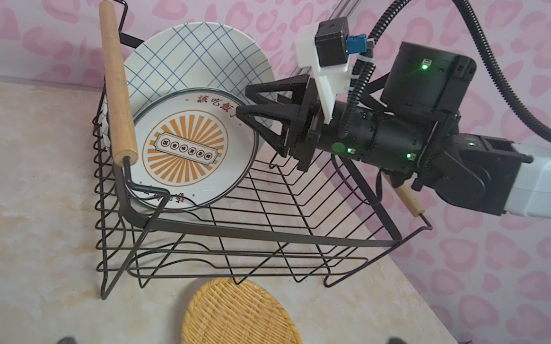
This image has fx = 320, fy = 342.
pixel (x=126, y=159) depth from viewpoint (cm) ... 21.7
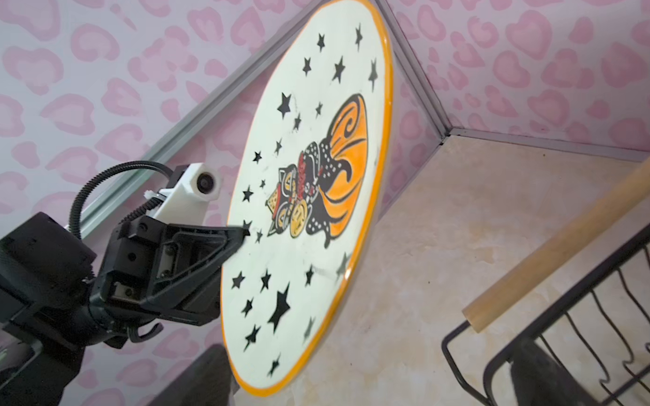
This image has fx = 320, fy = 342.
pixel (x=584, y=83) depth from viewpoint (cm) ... 40.9
